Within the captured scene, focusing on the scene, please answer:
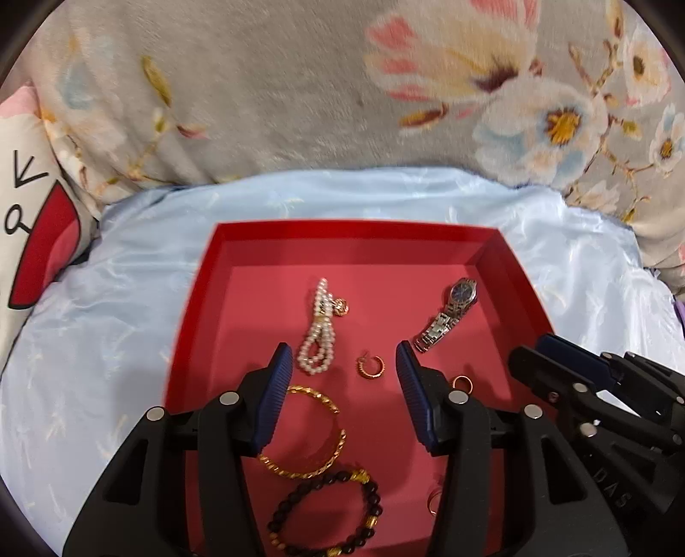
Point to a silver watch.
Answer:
[449,313]

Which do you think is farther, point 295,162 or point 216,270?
point 295,162

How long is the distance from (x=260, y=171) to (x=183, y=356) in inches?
9.47

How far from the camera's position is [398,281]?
221mm

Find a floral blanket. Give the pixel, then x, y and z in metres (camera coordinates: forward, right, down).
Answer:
[299, 85], at (0.208, -0.042, -0.190)

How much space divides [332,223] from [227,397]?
150 mm

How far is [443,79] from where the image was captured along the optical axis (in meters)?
0.195

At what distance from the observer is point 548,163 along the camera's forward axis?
263mm

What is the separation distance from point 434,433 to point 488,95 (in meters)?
0.309

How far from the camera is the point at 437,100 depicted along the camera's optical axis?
0.219m

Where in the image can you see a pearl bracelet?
(318, 330)

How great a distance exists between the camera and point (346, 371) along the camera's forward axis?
16.9 cm

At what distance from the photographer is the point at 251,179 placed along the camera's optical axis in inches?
10.94

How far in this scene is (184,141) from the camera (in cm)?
23.7

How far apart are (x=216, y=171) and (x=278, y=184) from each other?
0.088 m

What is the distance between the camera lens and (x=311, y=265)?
22.5cm

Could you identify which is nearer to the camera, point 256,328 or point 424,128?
point 256,328

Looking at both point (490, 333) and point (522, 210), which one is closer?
point (490, 333)

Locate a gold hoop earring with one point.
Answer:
[371, 368]

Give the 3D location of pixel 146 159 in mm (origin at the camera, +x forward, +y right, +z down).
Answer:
(245, -254, -153)

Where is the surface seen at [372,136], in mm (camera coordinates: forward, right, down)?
(264, 34, -159)

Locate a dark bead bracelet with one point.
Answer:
(330, 514)

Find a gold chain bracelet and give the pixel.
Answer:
(317, 433)
